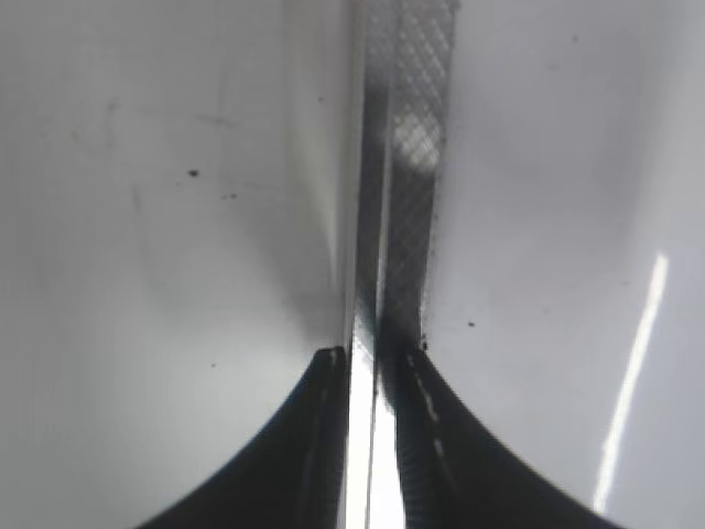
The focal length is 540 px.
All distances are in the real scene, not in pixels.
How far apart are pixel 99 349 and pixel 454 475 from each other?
0.265 ft

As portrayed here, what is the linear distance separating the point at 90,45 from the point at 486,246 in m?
0.082

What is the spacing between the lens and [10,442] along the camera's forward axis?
0.122 m

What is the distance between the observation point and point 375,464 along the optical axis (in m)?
0.131

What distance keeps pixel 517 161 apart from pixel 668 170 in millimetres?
33

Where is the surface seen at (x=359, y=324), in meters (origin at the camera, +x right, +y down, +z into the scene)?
(0.002, 0.017, 0.115)

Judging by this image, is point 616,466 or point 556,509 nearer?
point 556,509

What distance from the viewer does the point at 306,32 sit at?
9.7 centimetres

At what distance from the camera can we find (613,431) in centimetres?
13.7

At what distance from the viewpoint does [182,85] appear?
0.322 ft

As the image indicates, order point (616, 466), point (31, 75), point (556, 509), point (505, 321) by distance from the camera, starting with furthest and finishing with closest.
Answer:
point (616, 466) → point (505, 321) → point (31, 75) → point (556, 509)

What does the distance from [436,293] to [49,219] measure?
0.078 meters

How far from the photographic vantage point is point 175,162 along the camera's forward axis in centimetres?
10.3

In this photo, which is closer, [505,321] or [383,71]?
[383,71]

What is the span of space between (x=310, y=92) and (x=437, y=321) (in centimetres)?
5.4

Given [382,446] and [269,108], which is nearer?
[269,108]

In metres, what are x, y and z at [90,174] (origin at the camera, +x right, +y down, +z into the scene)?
(-0.049, -0.013, 0.102)

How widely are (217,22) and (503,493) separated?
0.281 ft

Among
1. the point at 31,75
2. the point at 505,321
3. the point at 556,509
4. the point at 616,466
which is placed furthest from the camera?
the point at 616,466

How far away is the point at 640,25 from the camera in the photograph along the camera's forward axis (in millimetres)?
99

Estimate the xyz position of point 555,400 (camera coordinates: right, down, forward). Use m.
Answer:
(0.048, 0.037, 0.130)

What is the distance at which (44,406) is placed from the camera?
120mm

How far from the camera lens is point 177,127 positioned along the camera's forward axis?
0.101 metres
